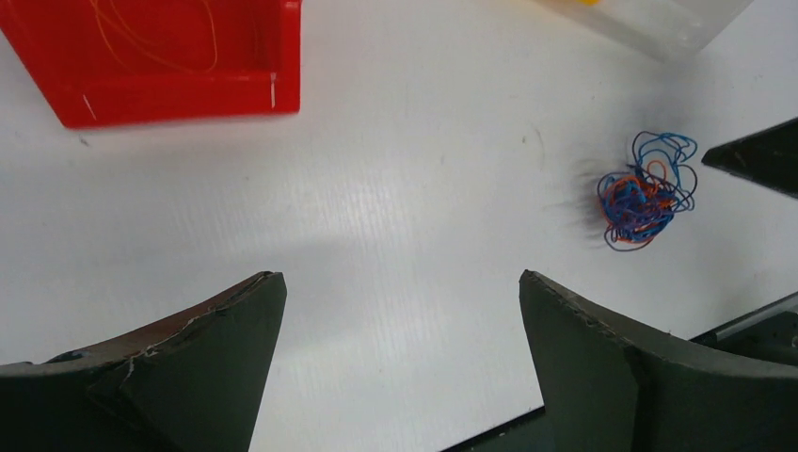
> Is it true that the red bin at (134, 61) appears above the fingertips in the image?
Yes.
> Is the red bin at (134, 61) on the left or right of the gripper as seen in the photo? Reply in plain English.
From the hand's current position, the red bin at (134, 61) is to the left.
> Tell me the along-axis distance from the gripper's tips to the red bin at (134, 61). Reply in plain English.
Only counting the approach direction, the red bin at (134, 61) is forward of the fingertip plane by 14 centimeters.
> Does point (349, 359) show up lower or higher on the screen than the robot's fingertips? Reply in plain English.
In the picture, point (349, 359) appears lower than the robot's fingertips.
